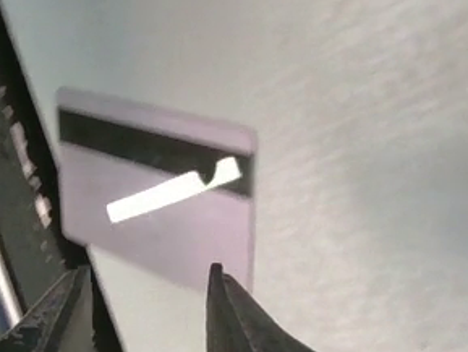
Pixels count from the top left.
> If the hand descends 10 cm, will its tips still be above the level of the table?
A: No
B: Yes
A
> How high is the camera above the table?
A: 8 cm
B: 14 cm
B
